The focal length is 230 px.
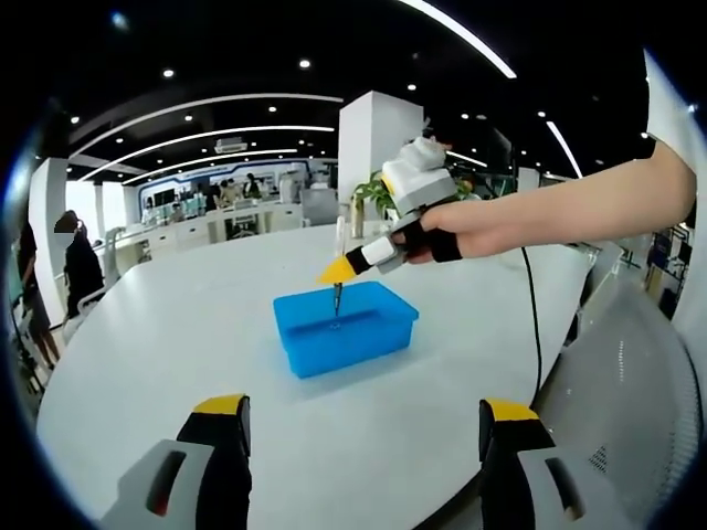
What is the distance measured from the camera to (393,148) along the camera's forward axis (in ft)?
9.135

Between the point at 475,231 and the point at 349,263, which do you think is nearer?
the point at 475,231

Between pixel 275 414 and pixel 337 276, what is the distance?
0.546 feet

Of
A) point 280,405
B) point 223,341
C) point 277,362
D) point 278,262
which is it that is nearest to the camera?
point 280,405

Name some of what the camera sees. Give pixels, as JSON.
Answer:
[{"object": "container", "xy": [345, 329]}]

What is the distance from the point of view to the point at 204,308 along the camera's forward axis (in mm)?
384

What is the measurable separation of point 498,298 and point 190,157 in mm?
6151

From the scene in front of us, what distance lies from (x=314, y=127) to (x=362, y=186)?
4467 mm

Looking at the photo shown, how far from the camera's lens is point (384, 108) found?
2469 mm

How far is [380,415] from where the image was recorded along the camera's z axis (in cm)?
20.6

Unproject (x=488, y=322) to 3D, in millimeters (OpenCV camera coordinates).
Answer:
(207, 61, 358)

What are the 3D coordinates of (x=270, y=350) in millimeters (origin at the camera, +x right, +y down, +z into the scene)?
(-134, 87, 292)

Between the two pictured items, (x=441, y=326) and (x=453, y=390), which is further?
(x=441, y=326)

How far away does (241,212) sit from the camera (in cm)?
254.2

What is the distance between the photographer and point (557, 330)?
31.8 cm

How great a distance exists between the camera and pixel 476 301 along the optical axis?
1.406 feet

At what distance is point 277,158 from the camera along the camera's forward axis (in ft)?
14.385

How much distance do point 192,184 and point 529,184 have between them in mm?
8224
